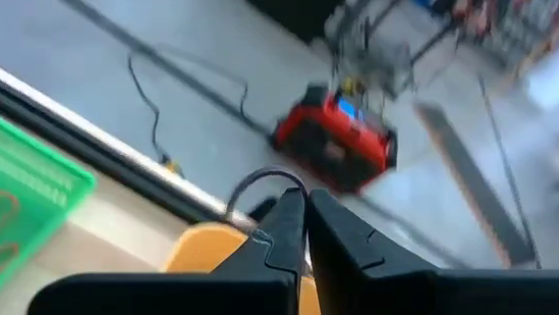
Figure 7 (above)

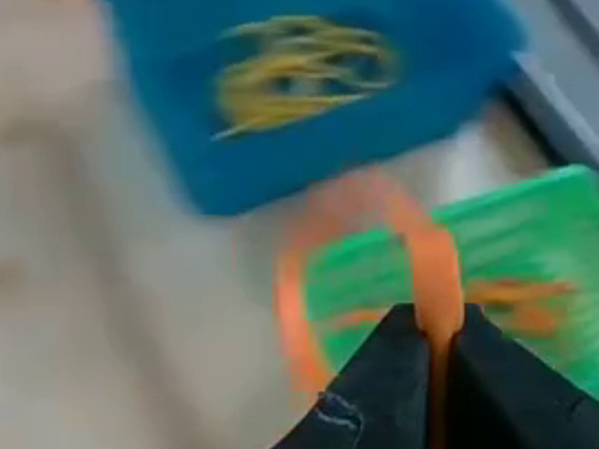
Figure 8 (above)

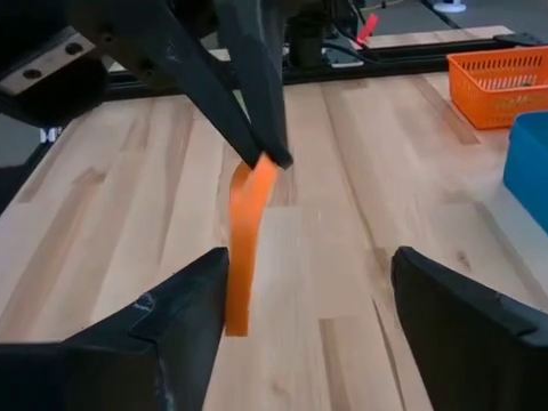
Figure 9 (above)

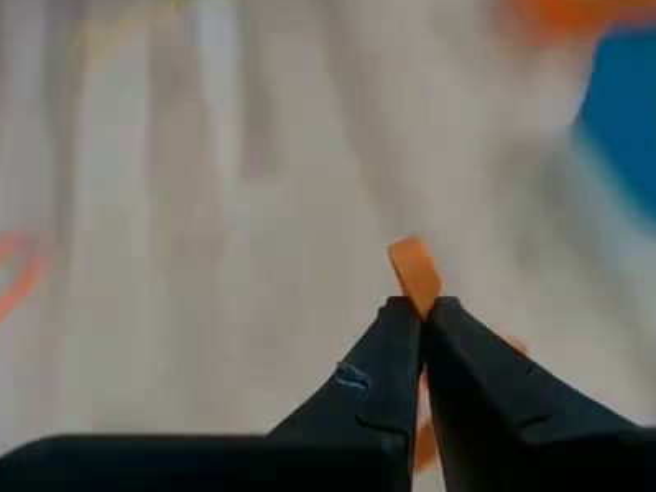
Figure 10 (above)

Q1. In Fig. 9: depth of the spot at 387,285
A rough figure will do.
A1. 0.3 m

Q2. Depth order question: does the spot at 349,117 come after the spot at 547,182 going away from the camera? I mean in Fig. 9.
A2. yep

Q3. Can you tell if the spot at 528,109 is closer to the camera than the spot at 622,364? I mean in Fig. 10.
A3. nope

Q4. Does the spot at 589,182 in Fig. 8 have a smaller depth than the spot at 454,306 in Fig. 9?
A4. nope

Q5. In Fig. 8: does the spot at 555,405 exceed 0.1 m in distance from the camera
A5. nope

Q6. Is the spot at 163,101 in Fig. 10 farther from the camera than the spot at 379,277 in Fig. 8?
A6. yep

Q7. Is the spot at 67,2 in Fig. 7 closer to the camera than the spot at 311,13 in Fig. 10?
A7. nope

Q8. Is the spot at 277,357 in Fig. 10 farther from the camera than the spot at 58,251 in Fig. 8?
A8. nope

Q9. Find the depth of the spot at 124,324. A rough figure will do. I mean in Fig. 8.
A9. 0.3 m

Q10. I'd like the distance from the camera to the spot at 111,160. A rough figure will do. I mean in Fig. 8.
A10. 0.4 m

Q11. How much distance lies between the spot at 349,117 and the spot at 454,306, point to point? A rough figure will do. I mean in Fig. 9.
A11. 0.4 m

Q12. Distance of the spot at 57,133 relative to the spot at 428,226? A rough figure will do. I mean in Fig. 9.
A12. 0.5 m

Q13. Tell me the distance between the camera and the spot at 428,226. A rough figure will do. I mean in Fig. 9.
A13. 0.3 m

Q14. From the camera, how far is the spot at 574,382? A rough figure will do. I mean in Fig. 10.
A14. 0.3 m

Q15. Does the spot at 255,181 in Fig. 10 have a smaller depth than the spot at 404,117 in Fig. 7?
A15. yep

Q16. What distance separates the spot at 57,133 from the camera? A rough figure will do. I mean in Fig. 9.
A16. 0.5 m

